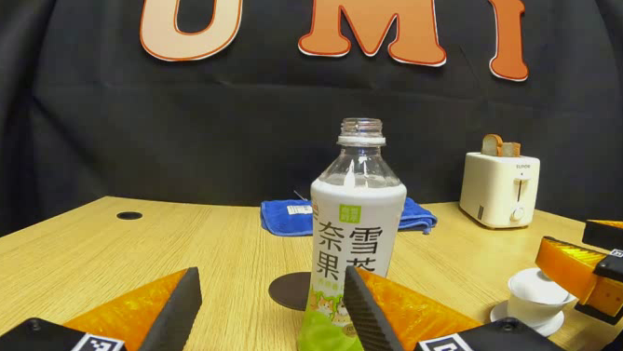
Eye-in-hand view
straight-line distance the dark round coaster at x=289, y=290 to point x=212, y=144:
0.443 m
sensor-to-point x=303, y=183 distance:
0.691 m
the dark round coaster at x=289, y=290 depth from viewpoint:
0.339 m
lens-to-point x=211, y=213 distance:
0.625 m
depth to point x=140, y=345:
0.071 m
